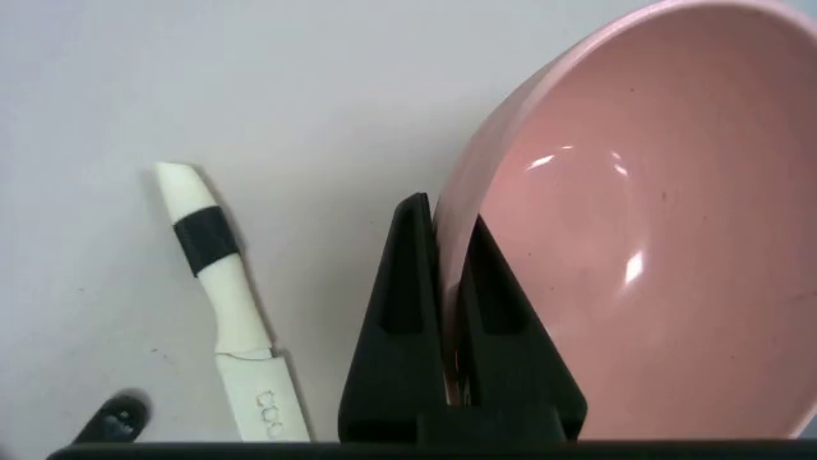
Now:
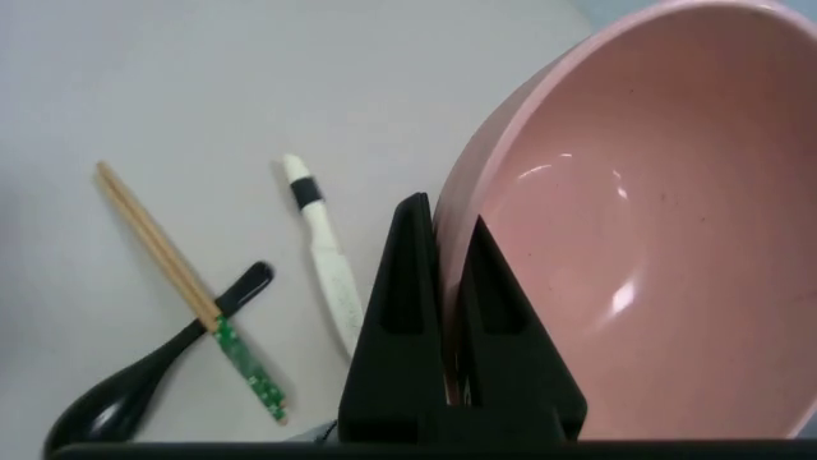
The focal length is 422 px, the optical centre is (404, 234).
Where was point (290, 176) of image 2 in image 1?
[173, 207]
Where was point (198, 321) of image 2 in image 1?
out of view
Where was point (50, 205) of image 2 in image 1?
out of view
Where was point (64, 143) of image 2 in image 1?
out of view
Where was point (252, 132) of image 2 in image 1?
[111, 122]
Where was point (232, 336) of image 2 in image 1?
out of view
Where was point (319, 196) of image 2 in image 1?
[230, 243]
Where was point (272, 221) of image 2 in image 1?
[150, 297]
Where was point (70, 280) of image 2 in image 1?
out of view
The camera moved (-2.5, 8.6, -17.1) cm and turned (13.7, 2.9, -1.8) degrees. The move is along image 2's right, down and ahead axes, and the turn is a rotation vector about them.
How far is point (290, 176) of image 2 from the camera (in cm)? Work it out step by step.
In image 1: (173, 207)
Lens distortion: small
Corrected for the turn = (173, 207) rotated by (-13.7, -2.9, 1.8) degrees = (141, 301)
Shift in x = 141 - 290 = -149 px
Pixels from centre = 141 - 404 = -263 px
Depth = (focal length * move right - pixels from centre * move ahead) / shift = (422 * (-2.5) - (-263) * (-17.1)) / (-149) = (-1055 - 4497.3) / (-149) = -5552.3 / (-149) = 37.3 cm
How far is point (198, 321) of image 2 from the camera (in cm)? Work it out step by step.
In image 1: out of view, so can't triangulate
Depth ≈ 28.6 cm
